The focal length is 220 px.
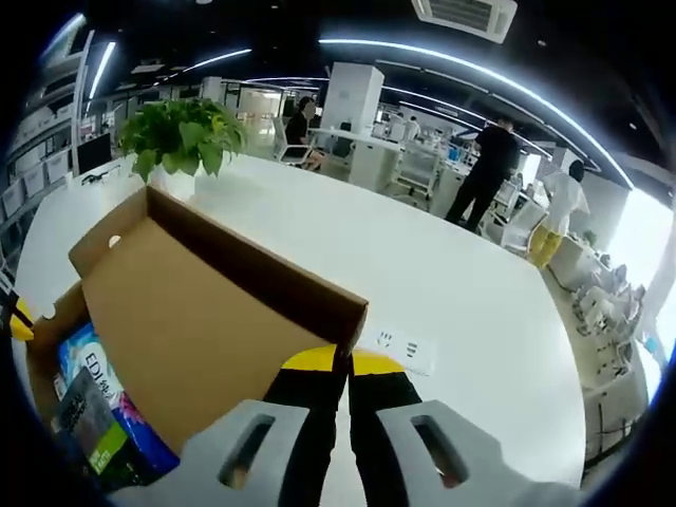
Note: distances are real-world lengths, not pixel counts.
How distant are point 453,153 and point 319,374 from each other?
5.24m

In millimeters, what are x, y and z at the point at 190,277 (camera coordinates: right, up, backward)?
(-125, -23, -157)

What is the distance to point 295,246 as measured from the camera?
1.417 feet

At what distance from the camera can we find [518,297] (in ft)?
1.41

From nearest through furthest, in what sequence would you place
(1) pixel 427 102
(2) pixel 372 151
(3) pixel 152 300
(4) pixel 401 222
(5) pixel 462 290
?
(3) pixel 152 300 → (5) pixel 462 290 → (4) pixel 401 222 → (2) pixel 372 151 → (1) pixel 427 102

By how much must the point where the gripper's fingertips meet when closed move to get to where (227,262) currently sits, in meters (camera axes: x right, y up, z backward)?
(-0.098, 0.046, -0.030)

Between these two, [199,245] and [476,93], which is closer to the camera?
[199,245]

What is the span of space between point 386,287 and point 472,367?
8.06 inches

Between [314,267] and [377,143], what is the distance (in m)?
2.85

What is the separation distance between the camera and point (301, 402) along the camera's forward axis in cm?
6.2

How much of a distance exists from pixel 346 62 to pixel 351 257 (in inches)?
225.10

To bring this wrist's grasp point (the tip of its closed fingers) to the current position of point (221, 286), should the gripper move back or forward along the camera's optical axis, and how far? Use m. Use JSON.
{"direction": "forward", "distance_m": 0.029}

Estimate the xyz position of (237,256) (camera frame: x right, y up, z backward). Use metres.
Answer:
(-0.074, -0.004, -0.150)

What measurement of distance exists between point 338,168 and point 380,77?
301.0cm

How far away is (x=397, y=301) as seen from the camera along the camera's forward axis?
1.174ft

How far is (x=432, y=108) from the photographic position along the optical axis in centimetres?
464.4

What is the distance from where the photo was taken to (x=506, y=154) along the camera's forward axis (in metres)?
1.65

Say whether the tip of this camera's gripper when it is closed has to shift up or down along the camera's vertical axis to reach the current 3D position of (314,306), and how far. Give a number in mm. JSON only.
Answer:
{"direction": "up", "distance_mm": 21}

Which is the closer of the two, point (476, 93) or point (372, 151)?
point (372, 151)

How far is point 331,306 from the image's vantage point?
12.6 cm

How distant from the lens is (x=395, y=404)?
0.06 m

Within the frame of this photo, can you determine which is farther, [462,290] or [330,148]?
[330,148]

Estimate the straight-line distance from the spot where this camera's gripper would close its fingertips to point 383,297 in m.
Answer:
0.24

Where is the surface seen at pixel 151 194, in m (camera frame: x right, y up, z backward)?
(-0.227, 0.067, -0.193)

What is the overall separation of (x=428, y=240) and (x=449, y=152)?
186.09 inches

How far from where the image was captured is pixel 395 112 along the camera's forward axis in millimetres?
5046

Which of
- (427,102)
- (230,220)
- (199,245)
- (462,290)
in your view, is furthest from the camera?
(427,102)
